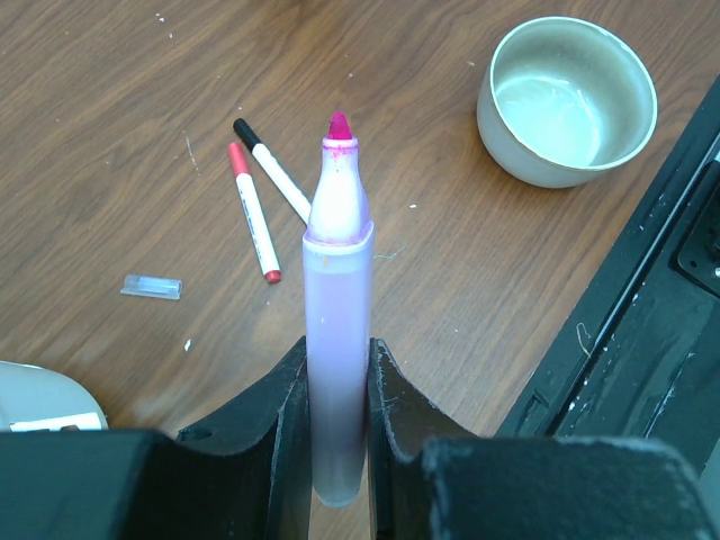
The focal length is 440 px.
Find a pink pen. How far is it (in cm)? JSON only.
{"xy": [339, 239], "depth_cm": 9.0}
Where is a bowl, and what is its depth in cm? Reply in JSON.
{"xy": [568, 98], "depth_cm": 41.3}
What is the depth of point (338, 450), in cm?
11.8
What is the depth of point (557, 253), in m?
0.38
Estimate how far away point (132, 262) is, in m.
0.34
